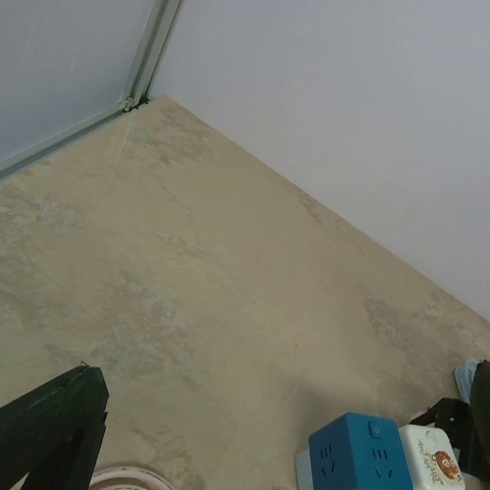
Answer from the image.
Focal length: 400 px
required lateral move for the blue cube socket - Right
gripper approach offset of the blue cube socket - 6 inches
